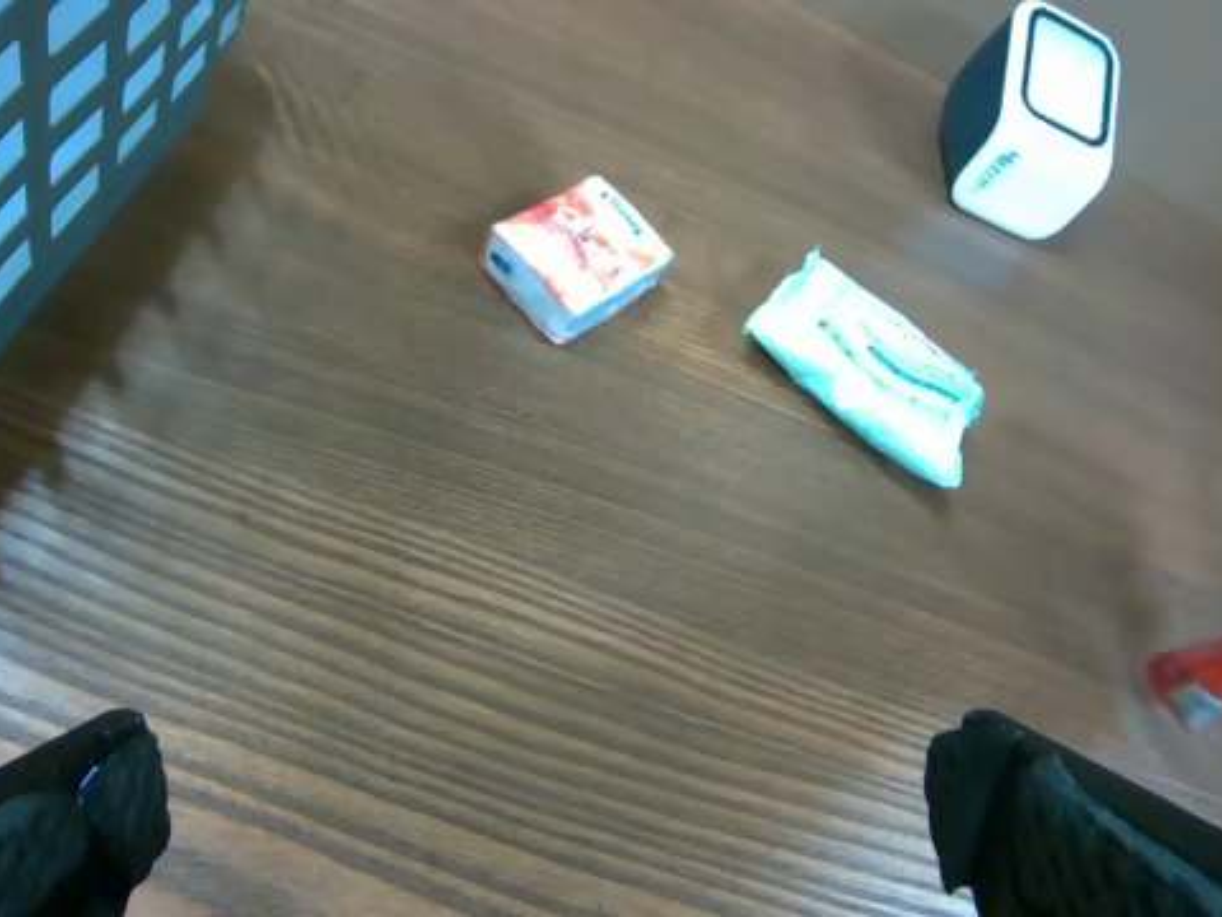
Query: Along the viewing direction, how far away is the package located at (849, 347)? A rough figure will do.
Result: 0.39 m.
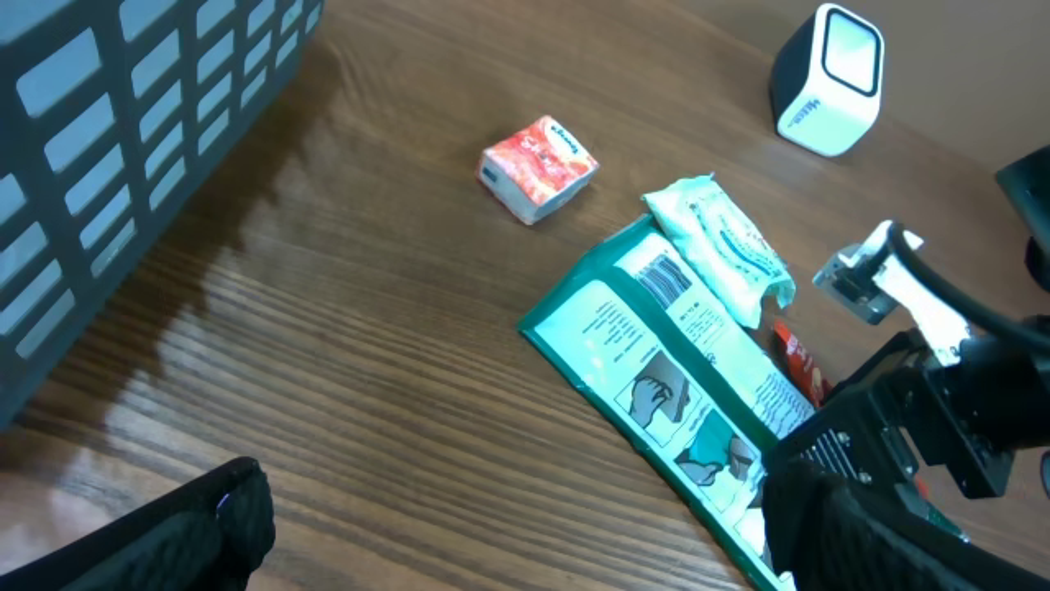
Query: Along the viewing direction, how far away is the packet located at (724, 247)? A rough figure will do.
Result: 0.38 m.
